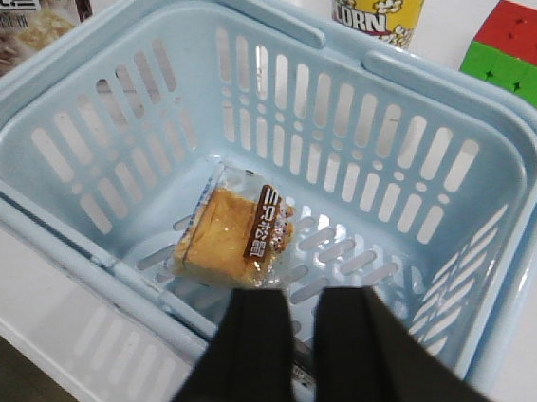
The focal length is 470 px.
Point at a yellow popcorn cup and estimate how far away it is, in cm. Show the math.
Location: (377, 3)
Endpoints: (332, 14), (419, 14)
Span in the image = 419 - 332 = 87 px
True span ≈ 9.0 cm
Distance from the camera = focal length × true span / span in the image = 470 × 9.0 / 87 = 48.6 cm
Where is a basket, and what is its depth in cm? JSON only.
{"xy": [419, 85], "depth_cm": 30.4}
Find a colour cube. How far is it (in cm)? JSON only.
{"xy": [523, 49], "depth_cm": 45.3}
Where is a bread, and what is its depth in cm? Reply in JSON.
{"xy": [234, 237], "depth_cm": 38.1}
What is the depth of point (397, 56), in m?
0.305
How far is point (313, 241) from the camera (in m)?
0.431
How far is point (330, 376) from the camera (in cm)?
8.6
